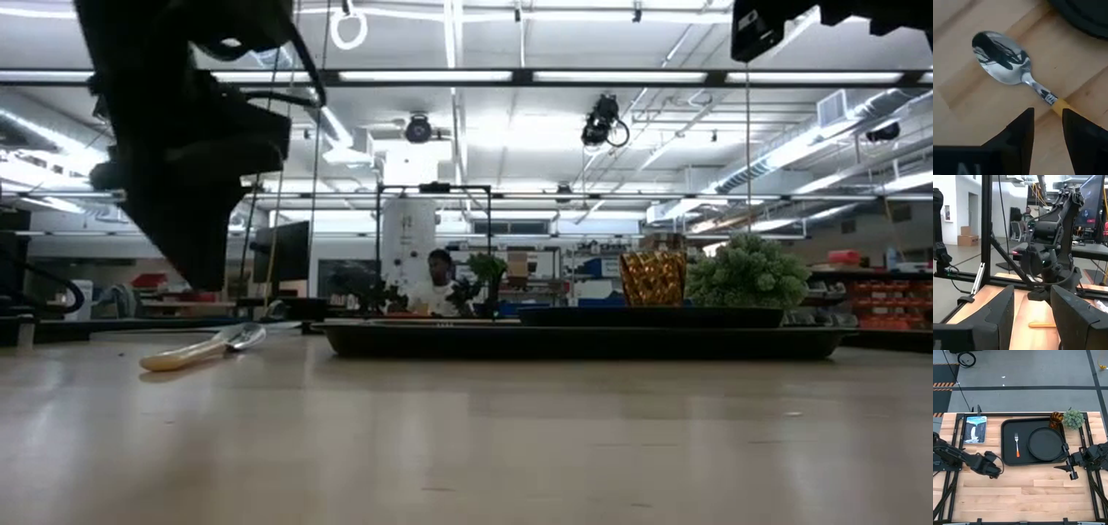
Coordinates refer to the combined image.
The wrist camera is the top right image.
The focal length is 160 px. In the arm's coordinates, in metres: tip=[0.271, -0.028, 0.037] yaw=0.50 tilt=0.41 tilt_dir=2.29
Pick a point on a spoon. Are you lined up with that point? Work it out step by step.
Spoon: pixel (1010, 68)
Where the gripper would land: (1050, 110)
Gap right in the image ~ -0.041 m
Gap up in the image ~ 0.044 m
Image right, in the arm's axes = (cos(yaw), sin(yaw)) = (cos(0.50), sin(0.50)) = (0.878, 0.479)
Image up, in the arm's axes = (-sin(yaw), cos(yaw)) = (-0.479, 0.878)
Move = gap right * image right + gap up * image up = -0.041 * (0.878, 0.479) + 0.044 * (-0.479, 0.878) = (-0.057, 0.019) m
Target = tip + move = (0.271, -0.028) + (-0.057, 0.019) = (0.214, -0.009) m
Length of the move = sqrt((-0.057)**2 + 0.019**2) = 0.060 m
Lined up (within 0.02 m)? 0.060 >= 0.02, so no
